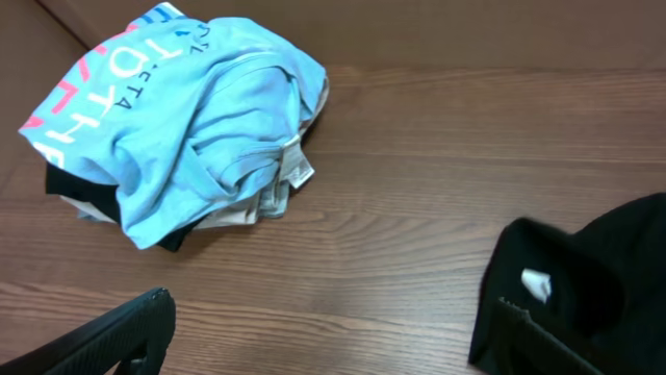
lateral delta fingertips to the dark fabric at (602, 261)
Use a full sentence. -> The horizontal offset in the image from the tool tip to the dark fabric at (602, 261) is 11.2 inches to the right.
In this picture, how far from the camera is the dark fabric at (602, 261)? Use a full sentence. -> From where the picture was taken, the dark fabric at (602, 261) is about 14.0 inches away.
